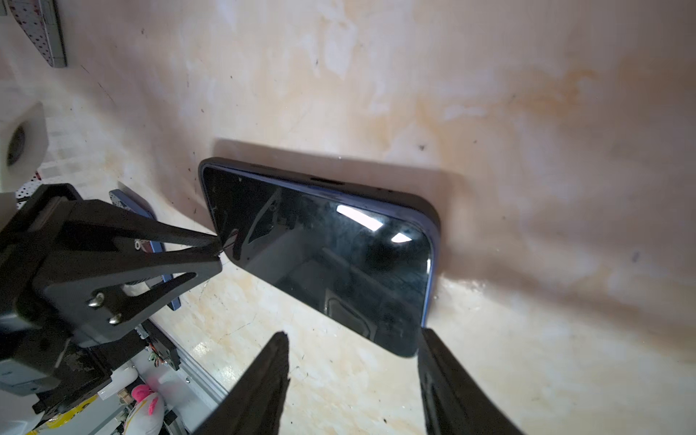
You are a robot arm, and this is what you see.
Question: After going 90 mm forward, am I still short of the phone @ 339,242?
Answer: no

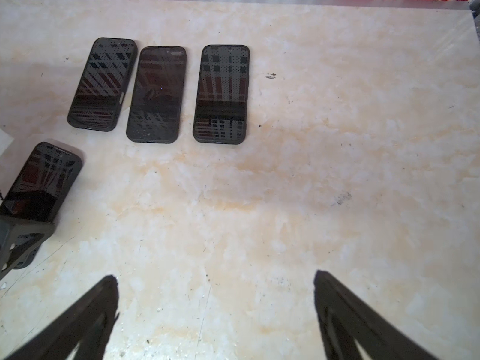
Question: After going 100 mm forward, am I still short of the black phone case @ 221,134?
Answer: yes

